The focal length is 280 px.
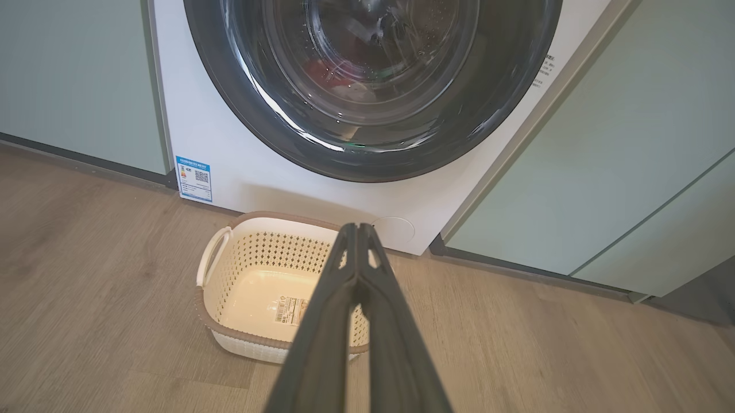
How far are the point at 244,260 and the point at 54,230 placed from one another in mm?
411

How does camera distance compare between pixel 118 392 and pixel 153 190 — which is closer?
pixel 118 392

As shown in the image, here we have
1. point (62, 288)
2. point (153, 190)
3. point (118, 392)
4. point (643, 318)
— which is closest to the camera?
point (118, 392)

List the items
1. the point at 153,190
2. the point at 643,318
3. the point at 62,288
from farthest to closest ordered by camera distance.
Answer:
the point at 643,318, the point at 153,190, the point at 62,288

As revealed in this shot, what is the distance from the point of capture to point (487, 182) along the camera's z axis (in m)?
0.585

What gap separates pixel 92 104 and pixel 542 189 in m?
0.890

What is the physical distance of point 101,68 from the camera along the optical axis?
451 millimetres

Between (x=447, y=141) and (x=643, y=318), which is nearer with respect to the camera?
(x=447, y=141)

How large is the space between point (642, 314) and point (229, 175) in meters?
1.345

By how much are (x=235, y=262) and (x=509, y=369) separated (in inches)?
24.71

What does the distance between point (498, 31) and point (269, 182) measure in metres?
0.482

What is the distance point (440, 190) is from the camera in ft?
1.911

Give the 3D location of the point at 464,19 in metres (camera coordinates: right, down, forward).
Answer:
(0.135, -0.244, 0.379)

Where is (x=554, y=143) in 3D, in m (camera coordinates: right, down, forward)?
(0.342, -0.099, 0.502)

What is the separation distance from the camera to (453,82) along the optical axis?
43.2cm

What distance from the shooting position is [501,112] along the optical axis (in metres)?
0.425

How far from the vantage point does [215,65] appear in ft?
1.345

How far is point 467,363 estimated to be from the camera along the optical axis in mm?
589

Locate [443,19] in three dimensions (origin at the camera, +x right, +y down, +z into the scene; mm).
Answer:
(107, -249, 388)

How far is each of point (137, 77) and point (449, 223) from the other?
688 mm

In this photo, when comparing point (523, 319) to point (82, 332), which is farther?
point (523, 319)

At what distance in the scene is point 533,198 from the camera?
59.6 cm

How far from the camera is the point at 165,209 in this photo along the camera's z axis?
66.0cm
